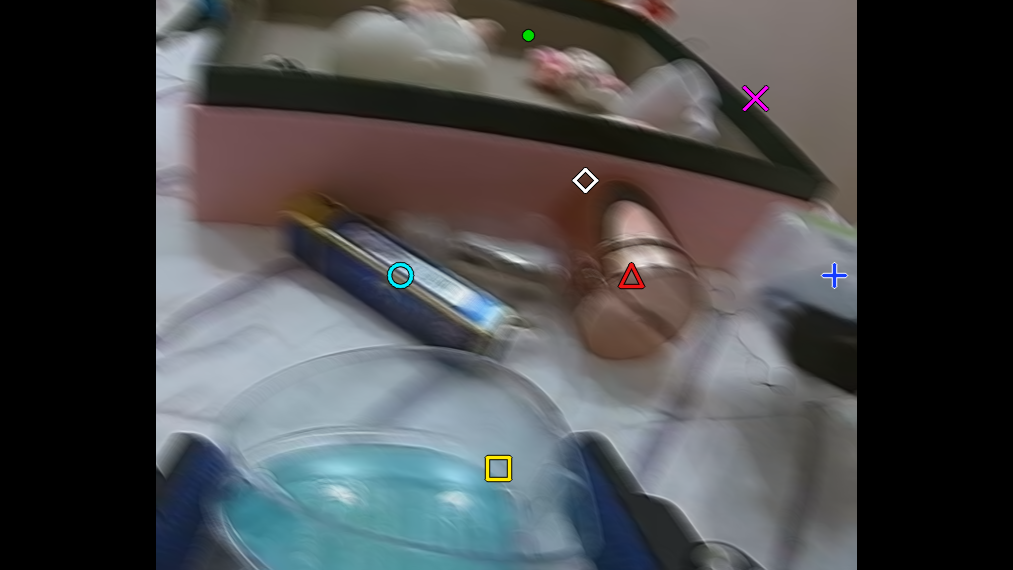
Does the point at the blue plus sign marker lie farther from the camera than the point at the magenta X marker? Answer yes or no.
No

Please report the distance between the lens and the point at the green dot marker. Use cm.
39.7 cm

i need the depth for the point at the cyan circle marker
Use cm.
17.2 cm

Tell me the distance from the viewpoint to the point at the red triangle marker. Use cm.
18.4 cm

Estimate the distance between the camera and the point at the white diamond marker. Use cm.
21.4 cm

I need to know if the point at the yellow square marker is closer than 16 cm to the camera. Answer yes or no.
Yes

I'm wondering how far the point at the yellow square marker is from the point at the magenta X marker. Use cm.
180.3 cm

